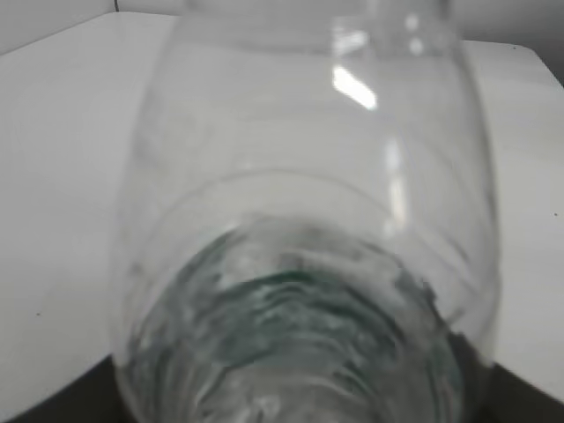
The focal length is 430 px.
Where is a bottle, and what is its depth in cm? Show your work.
Location: (306, 204)
Opposite edges: (119, 211), (495, 211)
Apparent size = 495 - 119 = 376 px
True size ≈ 21.9 cm
Depth = focal length × true size / apparent size = 430 × 21.9 / 376 = 25.0 cm
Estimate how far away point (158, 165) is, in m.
0.291
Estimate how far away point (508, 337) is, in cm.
18.5
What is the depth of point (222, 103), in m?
0.360
